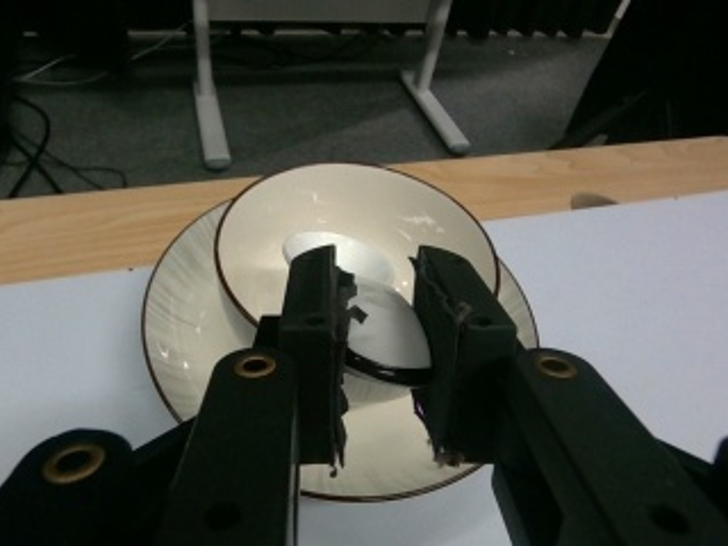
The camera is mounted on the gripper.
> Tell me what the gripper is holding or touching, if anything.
It seems to have a smooth, rounded white and black object between its fingers.
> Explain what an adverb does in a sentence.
An adverb modifies a verb, an adjective, another adverb or a whole clause.
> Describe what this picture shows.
A black two-fingered gripper reaches over a cream bowl with a dark rim, which sits on a similar plate on a white-covered wooden table and has a smooth white and black object between the gripper's fingers.
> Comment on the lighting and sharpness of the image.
Dim background, slightly soft focus
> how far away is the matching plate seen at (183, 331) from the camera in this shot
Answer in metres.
About 0.218 meters.
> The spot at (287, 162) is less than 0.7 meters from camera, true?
Nope.
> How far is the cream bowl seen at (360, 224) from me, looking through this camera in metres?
About 0.243 meters.
